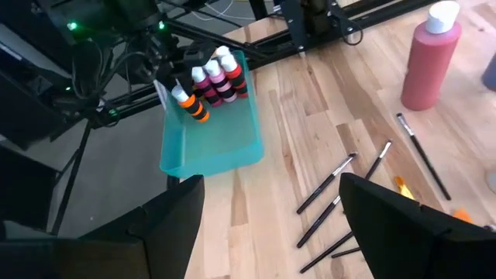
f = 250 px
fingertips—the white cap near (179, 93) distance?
About 15.6 in.
